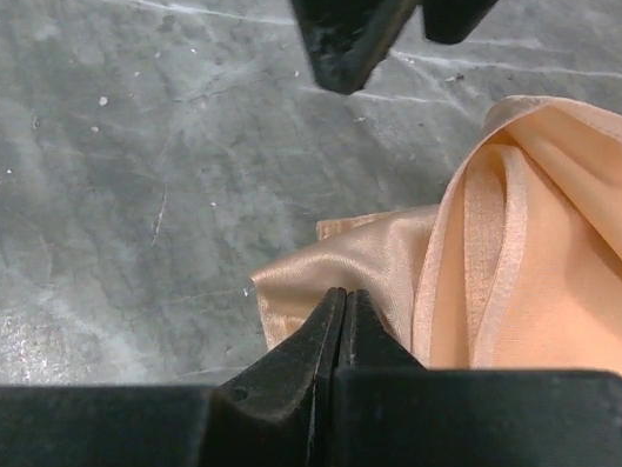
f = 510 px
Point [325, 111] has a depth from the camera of 7.5 in.
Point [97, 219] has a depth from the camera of 6.7 in.
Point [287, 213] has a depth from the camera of 6.9 in.
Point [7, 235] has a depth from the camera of 6.6 in.
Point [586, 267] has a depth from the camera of 6.4 in.
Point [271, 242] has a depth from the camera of 6.8 in.
